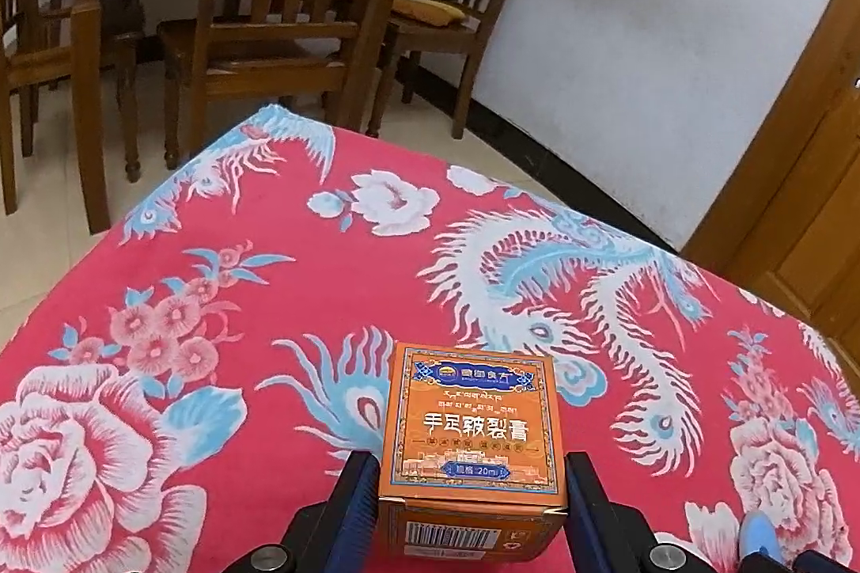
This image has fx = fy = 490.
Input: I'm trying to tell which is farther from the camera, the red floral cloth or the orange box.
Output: red floral cloth
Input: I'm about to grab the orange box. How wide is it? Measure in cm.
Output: 4.3
